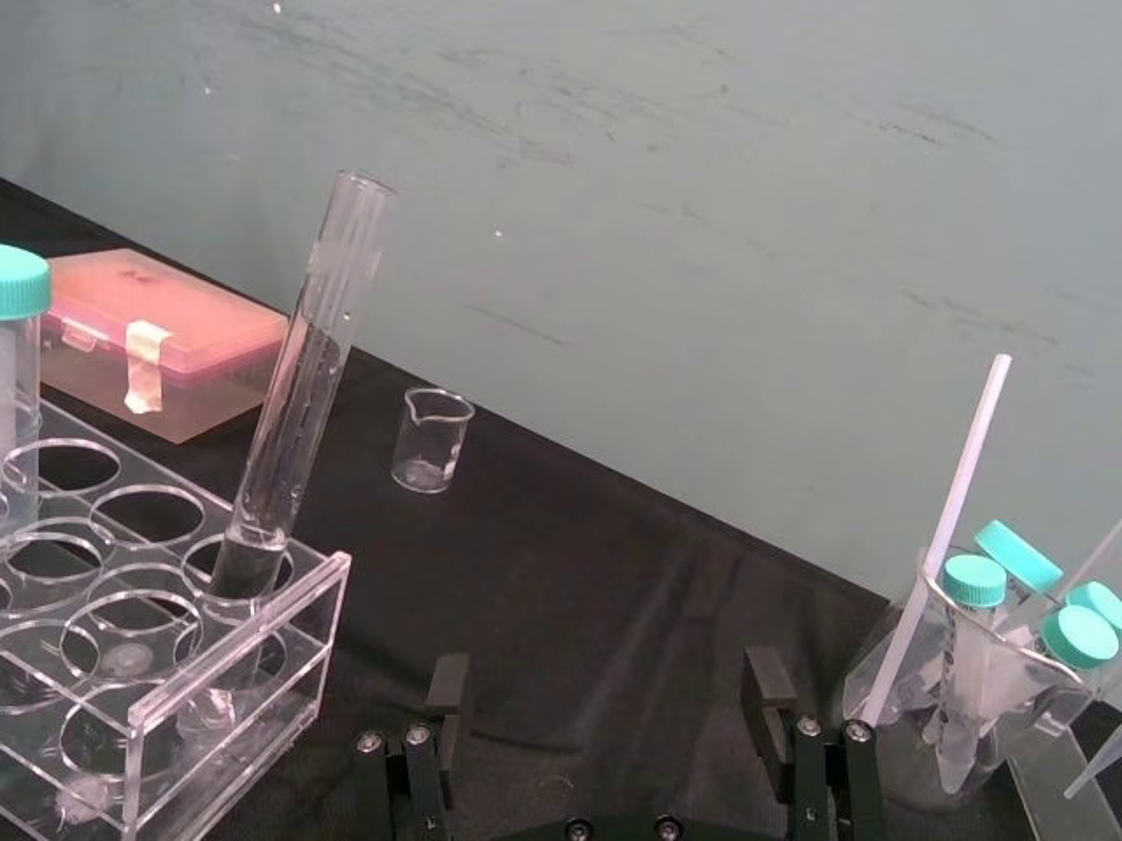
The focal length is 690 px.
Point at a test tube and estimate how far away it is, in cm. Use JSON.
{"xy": [347, 246], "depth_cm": 18.7}
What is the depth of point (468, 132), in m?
0.731
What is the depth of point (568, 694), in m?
0.302
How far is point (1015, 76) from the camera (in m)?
0.564
